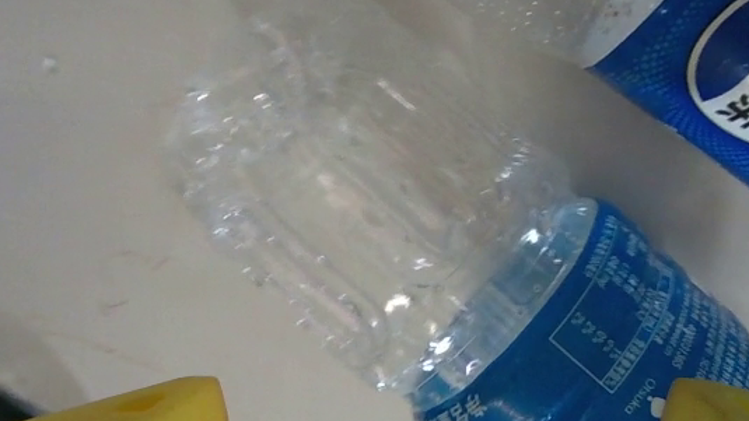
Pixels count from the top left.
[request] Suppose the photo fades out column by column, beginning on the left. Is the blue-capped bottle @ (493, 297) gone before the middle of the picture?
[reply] no
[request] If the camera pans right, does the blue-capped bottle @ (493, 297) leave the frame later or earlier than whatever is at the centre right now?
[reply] later
